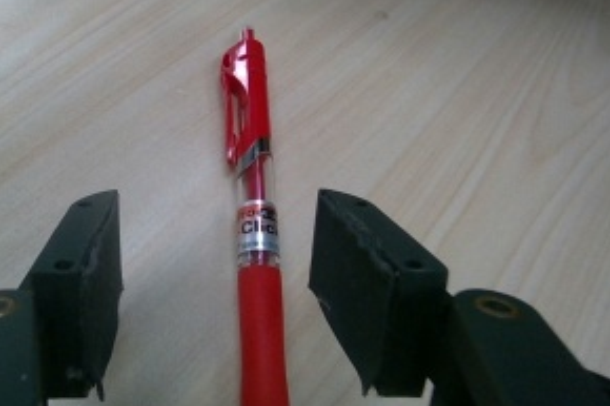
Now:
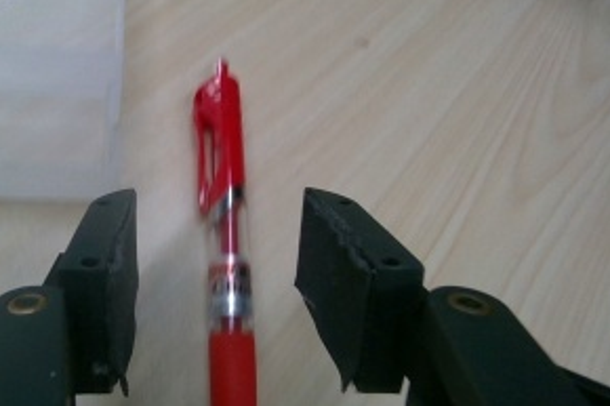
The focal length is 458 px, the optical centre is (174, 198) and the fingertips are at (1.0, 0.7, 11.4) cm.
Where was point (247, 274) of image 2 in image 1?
[274, 218]
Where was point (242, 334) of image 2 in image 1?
[270, 266]
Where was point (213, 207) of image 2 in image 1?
[240, 160]
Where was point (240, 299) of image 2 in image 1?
[268, 238]
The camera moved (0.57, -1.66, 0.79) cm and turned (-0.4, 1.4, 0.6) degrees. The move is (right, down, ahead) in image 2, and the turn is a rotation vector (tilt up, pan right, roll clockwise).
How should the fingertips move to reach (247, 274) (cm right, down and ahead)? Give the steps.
Match in image 1: (274, 218)
Lens distortion: small
Corrected for the turn = (274, 218) rotated by (0.4, -1.4, -0.6) degrees = (262, 214)
Shift in y = 214 - 274 = -60 px
Pixels from centre = 214 - 198 = 16 px
Depth = (focal length * move down - pixels from centre * move ahead) / shift = (458 * (-1.66) - 16 * 0.79) / (-60) = (-760.28 - 12.64) / (-60) = -772.92 / (-60) = 12.9 cm
Right of the camera = (x - centre x) * depth / focal length = (247 - 174) * 12.9 / 458 = 2.1 cm
Down from the camera = (y - centre y) * depth / focal length = (274 - 198) * 12.9 / 458 = 2.1 cm
From the fingertips = (right, down, depth) - fingertips = (2.1, 2.1, 12.9) - (1.0, 0.7, 11.4) = (1.1, 1.4, 1.5) cm
Between the fingers? no
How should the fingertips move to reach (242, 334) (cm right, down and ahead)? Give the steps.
Match in image 1: (270, 266)
Lens distortion: small
Corrected for the turn = (270, 266) rotated by (0.4, -1.4, -0.6) degrees = (259, 261)
Shift in y = 261 - 334 = -73 px
Pixels from centre = 261 - 198 = 63 px
Depth = (focal length * move down - pixels from centre * move ahead) / shift = (458 * (-1.66) - 63 * 0.79) / (-73) = (-760.28 - 49.77) / (-73) = -810.05 / (-73) = 11.1 cm
Right of the camera = (x - centre x) * depth / focal length = (242 - 174) * 11.1 / 458 = 1.6 cm
Down from the camera = (y - centre y) * depth / focal length = (334 - 198) * 11.1 / 458 = 3.3 cm
From the fingertips = (right, down, depth) - fingertips = (1.6, 3.3, 11.1) - (1.0, 0.7, 11.4) = (0.6, 2.6, -0.3) cm
Between the fingers? no
